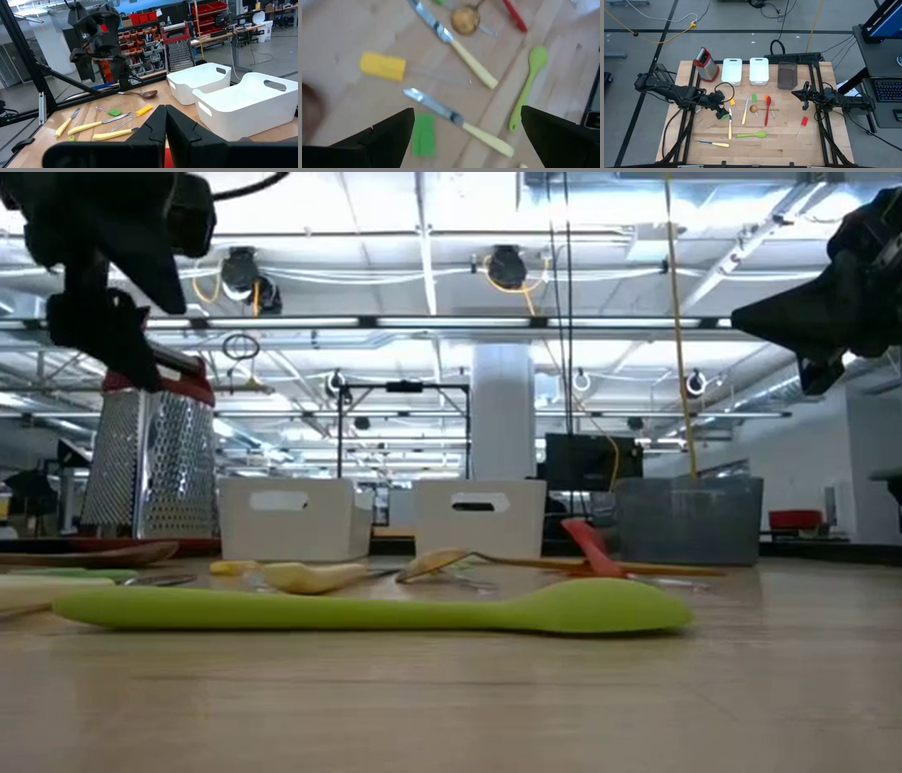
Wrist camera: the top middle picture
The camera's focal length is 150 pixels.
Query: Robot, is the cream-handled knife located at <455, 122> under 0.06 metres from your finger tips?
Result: no
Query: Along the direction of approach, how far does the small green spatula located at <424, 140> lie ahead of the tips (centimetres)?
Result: The approach depth from the fingertips to the small green spatula located at <424, 140> is about 8.3 centimetres.
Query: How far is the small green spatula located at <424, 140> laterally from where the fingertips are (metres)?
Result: The side offset from the fingertips to the small green spatula located at <424, 140> works out to 0.051 metres left.
